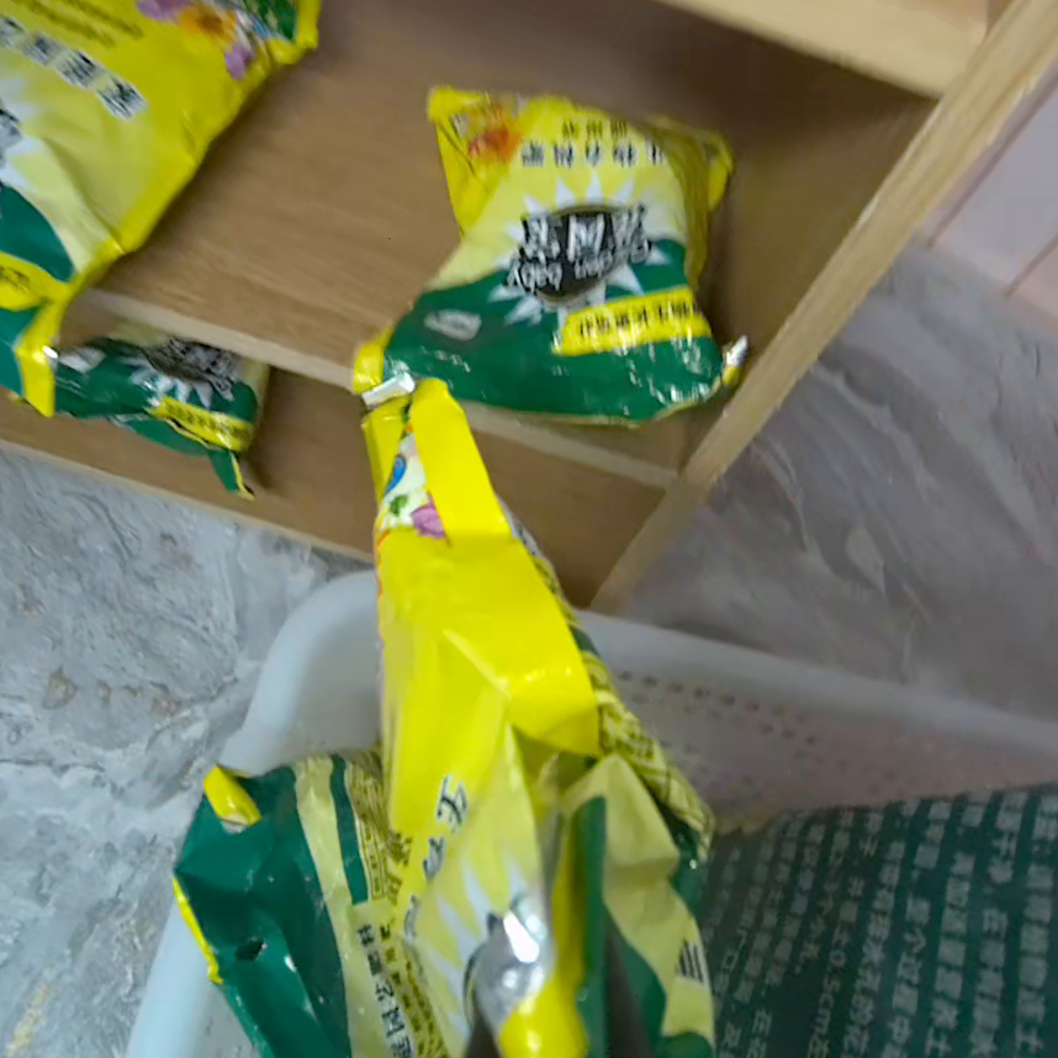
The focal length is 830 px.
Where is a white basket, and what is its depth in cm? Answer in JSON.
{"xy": [778, 733], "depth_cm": 33.6}
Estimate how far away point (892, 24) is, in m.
0.13
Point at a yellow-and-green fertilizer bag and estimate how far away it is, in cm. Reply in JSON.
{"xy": [556, 322], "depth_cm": 23.1}
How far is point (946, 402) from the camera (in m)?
0.53
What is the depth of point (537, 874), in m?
0.07
